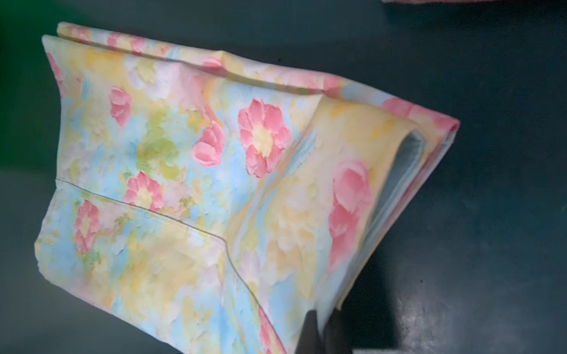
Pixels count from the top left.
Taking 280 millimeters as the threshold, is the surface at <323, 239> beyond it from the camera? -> no
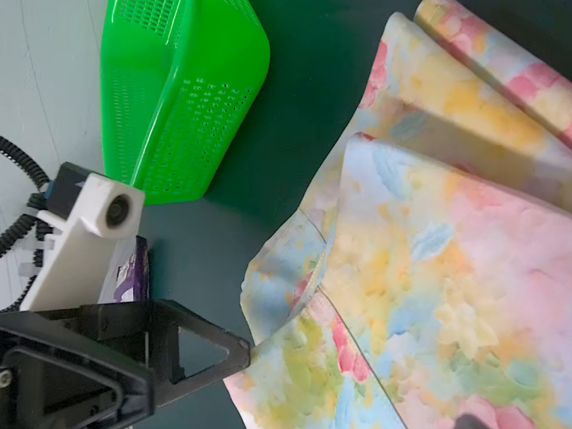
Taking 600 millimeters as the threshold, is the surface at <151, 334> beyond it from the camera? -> no
